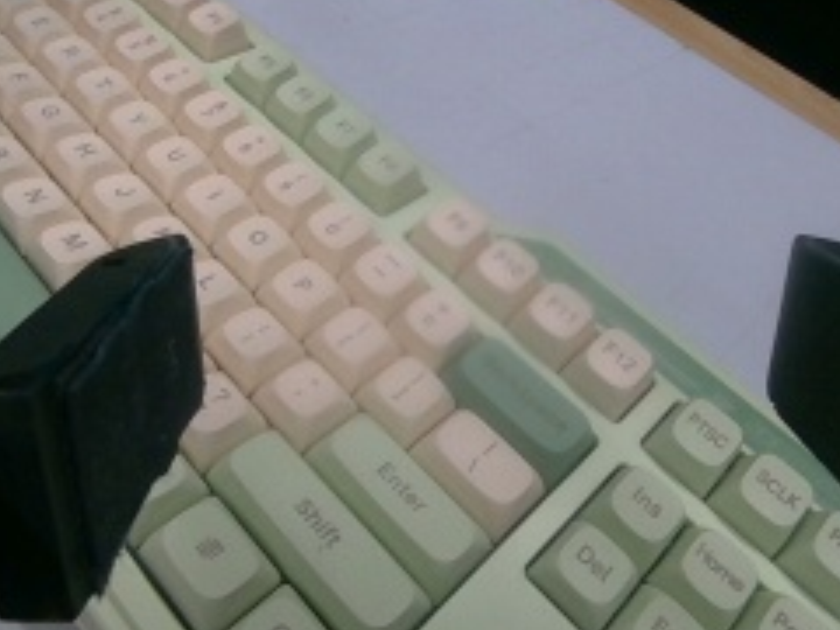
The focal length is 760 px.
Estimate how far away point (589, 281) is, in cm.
21.8
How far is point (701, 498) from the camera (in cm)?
17.8
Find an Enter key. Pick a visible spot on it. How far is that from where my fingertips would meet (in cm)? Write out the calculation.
Where the fingertips would meet: at (485, 300), depth: about 11.2 cm
Enter key: at (393, 491), depth: about 15.9 cm
Forward = object depth - fingertip depth = 15.9 - 11.2 = 4.7 cm
Right of the fingertips: about -1.5 cm
Down from the fingertips: about 4.3 cm
Distance = sqrt(forward^2 + right^2 + down^2) = sqrt(4.7^2 + (-1.5)^2 + 4.3^2) = 6.5 cm
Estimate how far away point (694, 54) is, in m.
0.42
